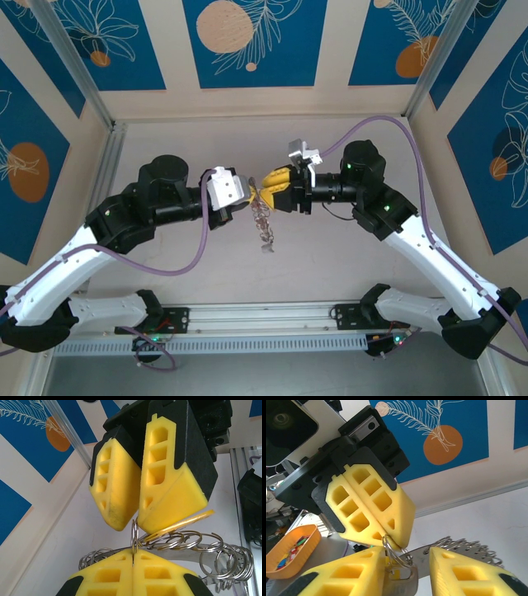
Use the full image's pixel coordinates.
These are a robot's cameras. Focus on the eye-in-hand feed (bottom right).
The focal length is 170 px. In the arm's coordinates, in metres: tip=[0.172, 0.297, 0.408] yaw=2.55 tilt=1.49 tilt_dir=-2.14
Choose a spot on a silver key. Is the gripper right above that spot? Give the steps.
Silver key: at (402, 582)
Going straight down, the gripper lands at: (412, 566)
Gap right in the image ≈ -0.007 m
Gap up in the image ≈ -0.007 m
Image right, in the arm's axes = (cos(yaw), sin(yaw)) = (cos(2.55), sin(2.55)) = (-0.830, 0.558)
Image up, in the arm's axes = (-sin(yaw), cos(yaw)) = (-0.558, -0.830)
Move = gap right × image right + gap up × image up = -0.007 × (-0.830, 0.558) + (-0.007) × (-0.558, -0.830) = (0.010, 0.002) m
New position = tip + move = (0.172, 0.297) + (0.010, 0.002) = (0.182, 0.299) m
Distance to move = √(0.010² + 0.002²) = 0.010 m
Lined up (within 0.02 m)? 0.010 < 0.02, so yes
